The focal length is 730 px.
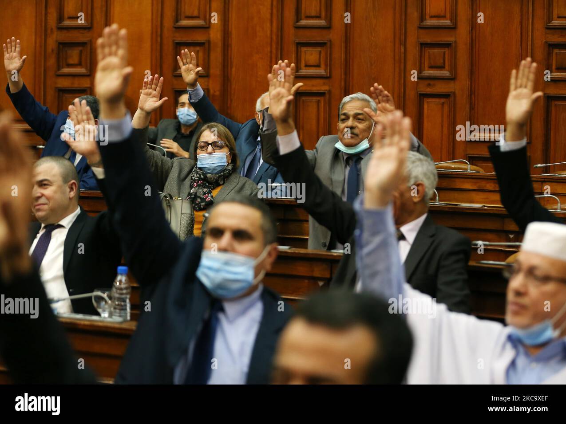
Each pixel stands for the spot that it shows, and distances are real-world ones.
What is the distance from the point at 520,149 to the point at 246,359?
136 cm

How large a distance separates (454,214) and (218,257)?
2.21 m

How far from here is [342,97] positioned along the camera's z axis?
6.25 metres

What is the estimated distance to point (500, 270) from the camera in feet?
9.37

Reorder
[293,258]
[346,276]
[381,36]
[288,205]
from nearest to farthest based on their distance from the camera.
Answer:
1. [346,276]
2. [293,258]
3. [288,205]
4. [381,36]

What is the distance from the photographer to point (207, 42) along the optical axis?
21.1 feet

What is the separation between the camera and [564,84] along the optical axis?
5970 mm

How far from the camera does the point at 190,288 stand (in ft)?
6.38

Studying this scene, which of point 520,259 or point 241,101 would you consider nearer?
point 520,259

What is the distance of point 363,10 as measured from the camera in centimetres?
619

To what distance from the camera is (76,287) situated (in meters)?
3.06

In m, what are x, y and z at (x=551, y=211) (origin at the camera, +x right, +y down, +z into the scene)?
(1.33, 0.00, 3.65)

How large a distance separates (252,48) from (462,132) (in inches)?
76.3

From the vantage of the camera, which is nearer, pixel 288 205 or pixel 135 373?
pixel 135 373

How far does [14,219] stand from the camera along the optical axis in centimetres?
126

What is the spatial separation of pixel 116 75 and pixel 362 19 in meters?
4.65

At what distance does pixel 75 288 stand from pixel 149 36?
3.92 m

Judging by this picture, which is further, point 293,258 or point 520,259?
point 293,258

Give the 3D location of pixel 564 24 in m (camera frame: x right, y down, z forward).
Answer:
(2.28, -1.52, 5.94)

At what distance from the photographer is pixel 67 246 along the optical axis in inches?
123

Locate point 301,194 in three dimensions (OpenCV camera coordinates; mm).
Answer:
(72, -71, 2897)

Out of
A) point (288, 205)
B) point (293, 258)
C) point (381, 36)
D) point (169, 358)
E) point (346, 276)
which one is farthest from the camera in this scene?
point (381, 36)

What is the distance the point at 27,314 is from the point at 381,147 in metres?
0.87
